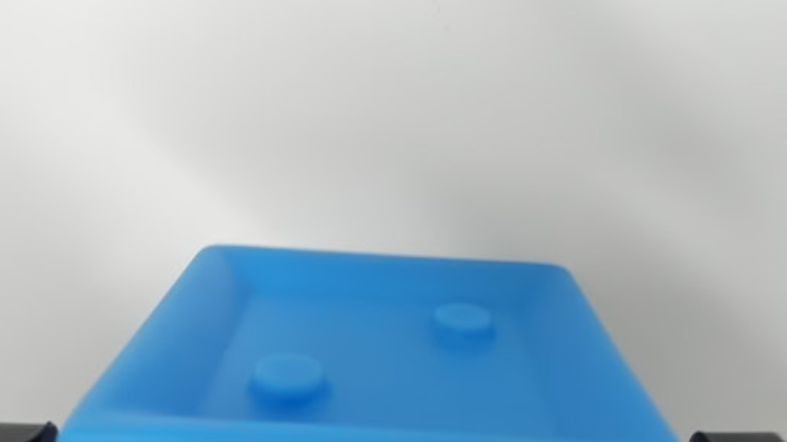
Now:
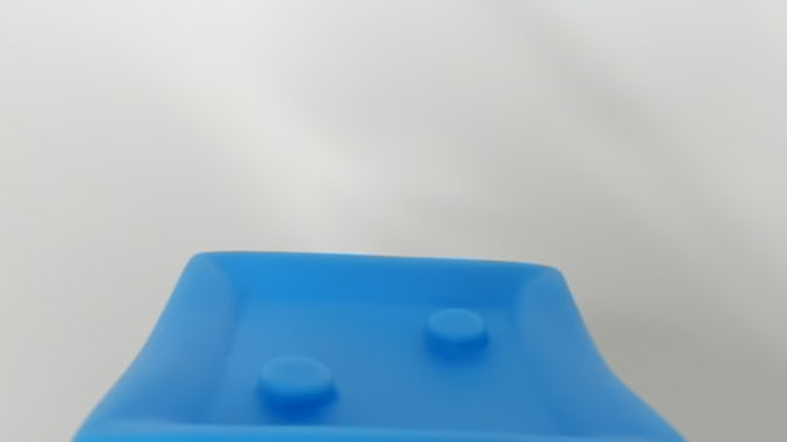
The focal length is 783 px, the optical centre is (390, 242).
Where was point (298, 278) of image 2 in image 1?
moved
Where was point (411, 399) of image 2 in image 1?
moved
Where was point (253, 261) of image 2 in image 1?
moved
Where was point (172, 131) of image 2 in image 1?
[43, 208]
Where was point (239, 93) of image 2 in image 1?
[156, 145]
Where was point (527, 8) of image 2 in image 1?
out of view
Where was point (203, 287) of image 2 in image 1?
moved
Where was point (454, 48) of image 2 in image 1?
[531, 67]
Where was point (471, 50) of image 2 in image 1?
[561, 70]
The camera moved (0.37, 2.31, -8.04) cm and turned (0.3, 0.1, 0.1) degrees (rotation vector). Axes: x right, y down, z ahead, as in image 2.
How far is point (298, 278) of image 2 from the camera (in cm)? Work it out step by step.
In image 1: it moved, so can't triangulate
Depth by eye ≈ 10.3 cm
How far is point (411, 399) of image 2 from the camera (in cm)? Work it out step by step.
In image 1: it moved, so can't triangulate
Depth by eye ≈ 7.9 cm
